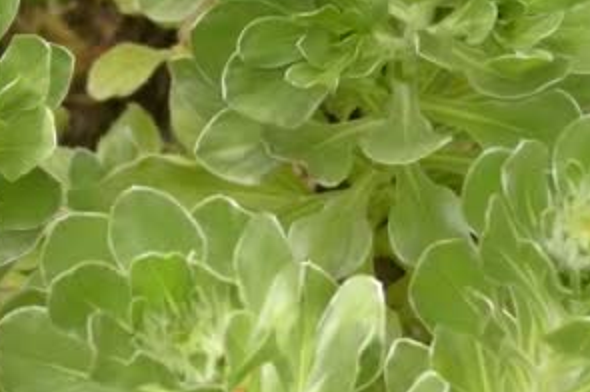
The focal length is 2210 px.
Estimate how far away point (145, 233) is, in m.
0.393
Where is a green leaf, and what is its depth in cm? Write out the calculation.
Location: (507, 117)
Endpoints: (423, 111), (581, 115)
Size in pixels = √((581 − 423)² + (115 − 111)²) = 158 px
True size ≈ 3.3 cm
Distance from the camera = focal length × true size ÷ size in pixels = 2210 × 3.3 ÷ 158 = 46.2 cm
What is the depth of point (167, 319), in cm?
37.8
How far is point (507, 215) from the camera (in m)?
0.398
